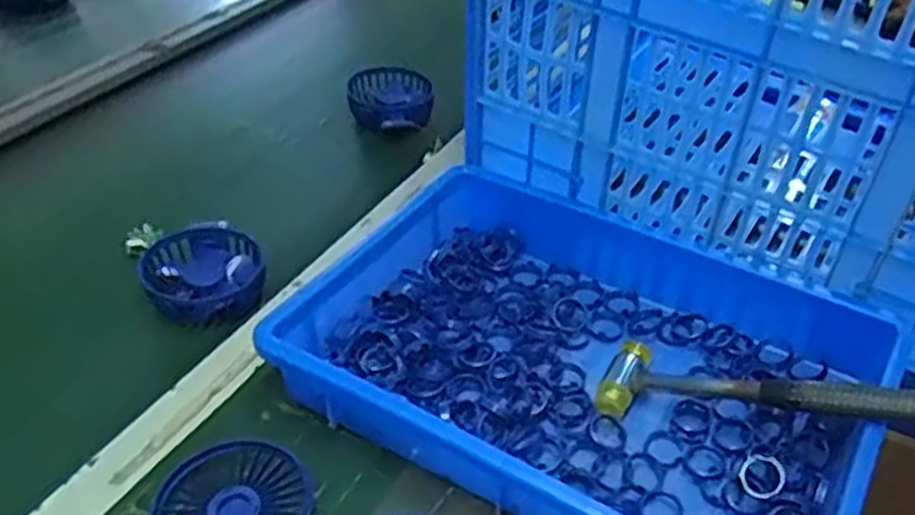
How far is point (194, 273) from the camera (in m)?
0.608
